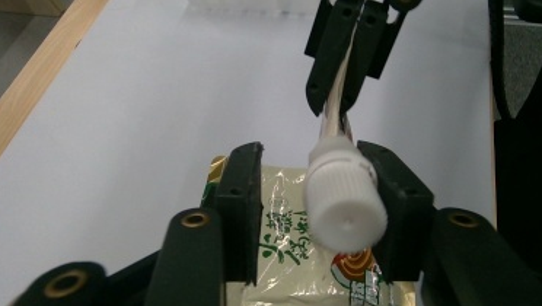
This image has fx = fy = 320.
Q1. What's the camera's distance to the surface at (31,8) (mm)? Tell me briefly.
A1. I'd estimate 1433 millimetres.

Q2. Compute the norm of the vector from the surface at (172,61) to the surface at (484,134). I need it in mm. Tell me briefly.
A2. Roughly 340 millimetres in a straight line.

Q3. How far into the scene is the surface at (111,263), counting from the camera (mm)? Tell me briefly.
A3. 285 millimetres or so.

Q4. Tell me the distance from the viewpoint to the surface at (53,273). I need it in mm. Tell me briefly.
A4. It's roughly 61 millimetres from the lens.

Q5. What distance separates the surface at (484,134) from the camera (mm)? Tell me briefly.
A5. That's 282 millimetres.

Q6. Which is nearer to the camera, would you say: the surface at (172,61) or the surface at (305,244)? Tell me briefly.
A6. The surface at (305,244) is closer to the camera.

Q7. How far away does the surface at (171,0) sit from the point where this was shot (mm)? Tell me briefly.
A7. The surface at (171,0) sits about 431 millimetres away.

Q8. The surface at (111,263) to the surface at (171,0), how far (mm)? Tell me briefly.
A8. About 340 millimetres apart.

